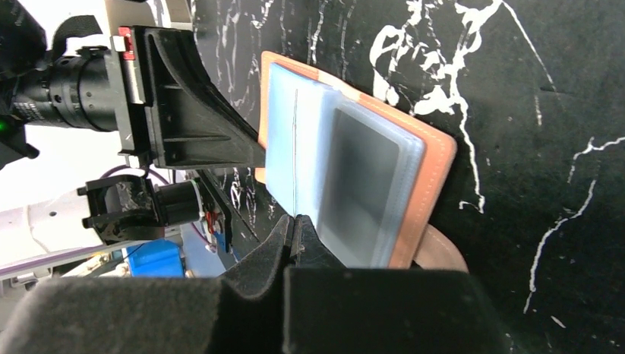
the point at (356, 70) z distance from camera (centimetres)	17.1
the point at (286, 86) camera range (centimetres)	20.6
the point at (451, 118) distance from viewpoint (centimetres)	13.0
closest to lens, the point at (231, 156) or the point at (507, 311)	point at (507, 311)
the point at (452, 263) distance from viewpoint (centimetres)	13.8
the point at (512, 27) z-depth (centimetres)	10.6
